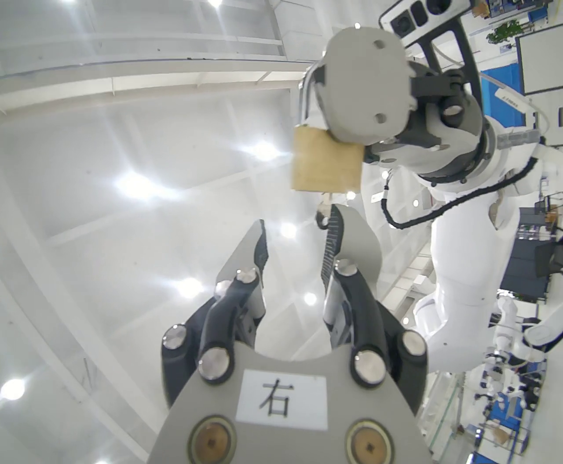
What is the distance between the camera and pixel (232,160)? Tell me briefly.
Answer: Estimated at 11.2ft.
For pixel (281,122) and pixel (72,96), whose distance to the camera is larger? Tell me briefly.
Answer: Pixel (281,122), by depth.
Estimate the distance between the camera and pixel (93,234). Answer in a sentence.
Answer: I'd estimate 8.2ft.
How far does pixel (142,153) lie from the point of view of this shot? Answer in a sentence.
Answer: The depth is 9.1ft.
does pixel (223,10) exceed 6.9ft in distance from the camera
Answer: yes
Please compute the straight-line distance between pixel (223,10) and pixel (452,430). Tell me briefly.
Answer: ~28.4ft
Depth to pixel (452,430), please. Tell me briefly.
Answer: 11.8ft or so.
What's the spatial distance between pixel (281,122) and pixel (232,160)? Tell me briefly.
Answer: About 4.0ft.
